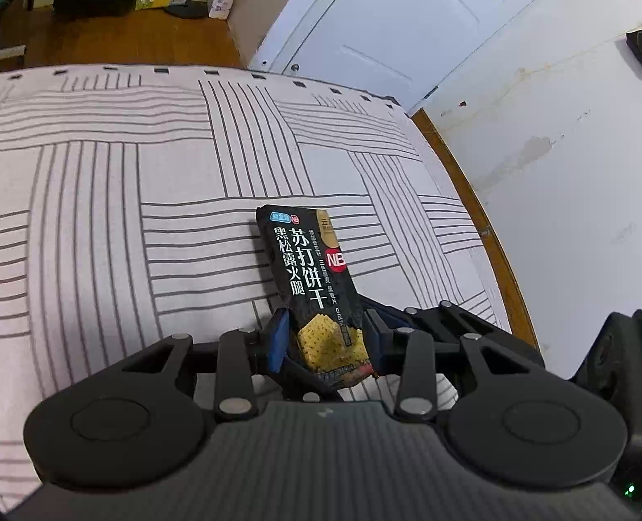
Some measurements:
### I need to know which of the point at <410, 98> and the point at <248, 72> is farther from the camera.
The point at <410, 98>.

### The point at <517, 254>: how much farther than the point at <243, 346>? Roughly is fine. Spell it out.
Forty-six inches.

### Let me know the depth of the point at <312, 158>. Roughly is fine. Spell it out.
Ten inches.

### What's the distance to the point at <125, 173> from the camera position? Roughly is fine. Spell it out.
Seven inches.

### please estimate depth for the point at <322, 217>
Roughly is fine. Spell it out.
Eight inches.

### What is the Euclidean distance between the point at <312, 158> and the point at <517, 254>? Roughly is fine. Spell it out.
Fifty-four inches.

